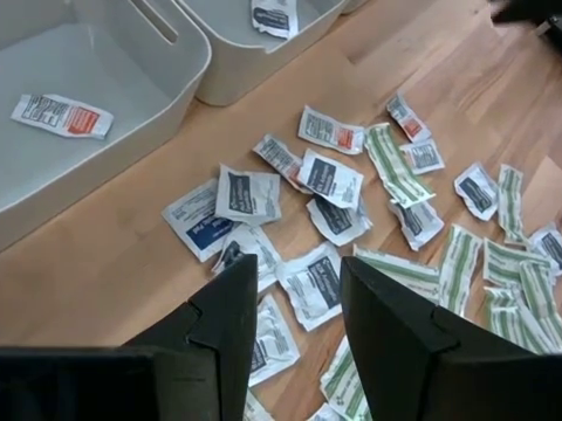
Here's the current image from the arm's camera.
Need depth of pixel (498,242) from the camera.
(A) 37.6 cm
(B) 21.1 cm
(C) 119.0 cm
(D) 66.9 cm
(A) 37.6 cm
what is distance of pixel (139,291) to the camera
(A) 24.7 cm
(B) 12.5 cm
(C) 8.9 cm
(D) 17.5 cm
(A) 24.7 cm
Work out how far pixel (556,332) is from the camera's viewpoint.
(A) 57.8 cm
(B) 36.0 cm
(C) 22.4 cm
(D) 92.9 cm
(B) 36.0 cm
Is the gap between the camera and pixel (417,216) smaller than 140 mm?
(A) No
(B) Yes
(A) No
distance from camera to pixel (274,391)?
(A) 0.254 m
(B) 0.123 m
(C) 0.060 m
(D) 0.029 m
(A) 0.254 m
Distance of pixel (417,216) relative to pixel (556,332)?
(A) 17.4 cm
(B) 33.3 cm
(A) 17.4 cm
